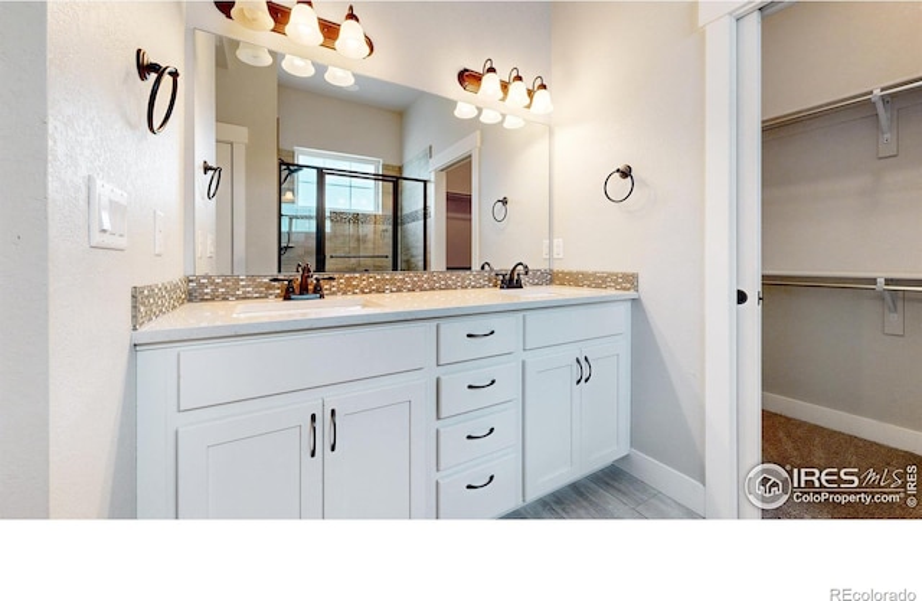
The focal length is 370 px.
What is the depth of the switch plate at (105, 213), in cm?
67.5
